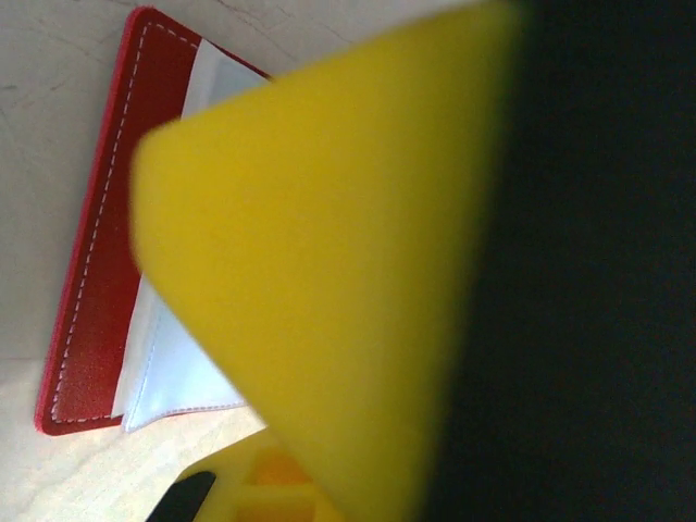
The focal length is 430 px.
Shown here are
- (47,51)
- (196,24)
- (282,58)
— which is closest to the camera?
(47,51)

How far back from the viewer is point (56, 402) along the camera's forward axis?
10.6 cm

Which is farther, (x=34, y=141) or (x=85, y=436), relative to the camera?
(x=85, y=436)

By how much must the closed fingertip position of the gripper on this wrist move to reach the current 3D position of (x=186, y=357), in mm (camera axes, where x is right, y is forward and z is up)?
(-48, 38, 6)

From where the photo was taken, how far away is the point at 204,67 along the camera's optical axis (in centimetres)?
11.1

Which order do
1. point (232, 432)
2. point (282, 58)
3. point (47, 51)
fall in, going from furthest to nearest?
point (232, 432), point (282, 58), point (47, 51)

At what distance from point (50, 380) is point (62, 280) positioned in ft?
0.082

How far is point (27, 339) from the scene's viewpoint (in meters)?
0.099

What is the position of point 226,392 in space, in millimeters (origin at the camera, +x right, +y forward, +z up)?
(-40, 147, -45)

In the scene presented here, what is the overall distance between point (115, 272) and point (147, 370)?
0.032 metres

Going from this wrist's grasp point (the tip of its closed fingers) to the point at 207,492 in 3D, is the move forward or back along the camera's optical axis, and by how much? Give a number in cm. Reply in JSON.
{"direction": "back", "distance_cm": 3.5}

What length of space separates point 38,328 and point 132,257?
27mm

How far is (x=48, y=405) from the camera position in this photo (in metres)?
0.105

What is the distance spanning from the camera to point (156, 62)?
0.335ft

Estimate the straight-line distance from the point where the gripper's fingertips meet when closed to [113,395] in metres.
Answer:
0.068

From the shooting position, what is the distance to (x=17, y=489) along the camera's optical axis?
10.6 cm

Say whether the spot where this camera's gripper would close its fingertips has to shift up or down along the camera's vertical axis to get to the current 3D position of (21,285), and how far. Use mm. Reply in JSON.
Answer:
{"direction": "up", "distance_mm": 30}

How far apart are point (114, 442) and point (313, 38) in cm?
13.6

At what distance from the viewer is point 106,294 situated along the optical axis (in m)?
0.108

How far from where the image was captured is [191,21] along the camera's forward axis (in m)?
0.108

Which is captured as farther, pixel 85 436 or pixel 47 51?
pixel 85 436

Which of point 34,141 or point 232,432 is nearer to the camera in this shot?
point 34,141

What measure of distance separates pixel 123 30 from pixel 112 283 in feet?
0.198

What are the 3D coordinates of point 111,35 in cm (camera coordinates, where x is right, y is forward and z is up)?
(-5.3, 9.6, 5.2)

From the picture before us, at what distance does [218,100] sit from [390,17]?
82mm

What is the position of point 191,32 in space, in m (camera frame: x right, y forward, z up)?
(-0.038, 0.106, 0.058)

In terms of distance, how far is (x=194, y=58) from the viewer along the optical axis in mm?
108
